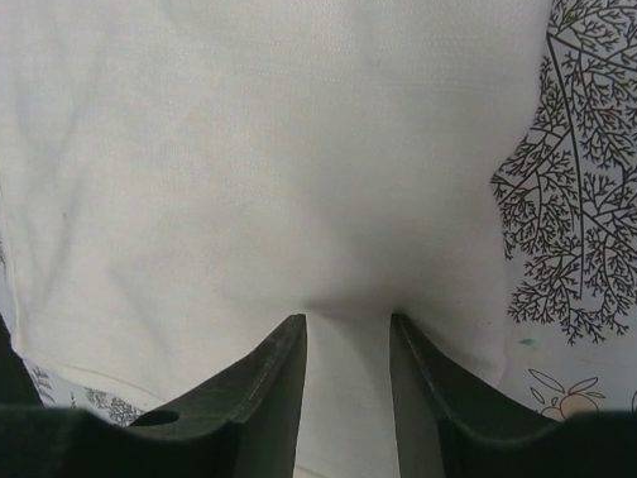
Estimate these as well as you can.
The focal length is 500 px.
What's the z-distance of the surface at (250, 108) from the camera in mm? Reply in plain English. The camera depth at the surface at (250, 108) is 167 mm.
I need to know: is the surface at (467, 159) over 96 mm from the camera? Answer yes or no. Yes.
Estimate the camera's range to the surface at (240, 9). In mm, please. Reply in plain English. The depth of the surface at (240, 9) is 157 mm.
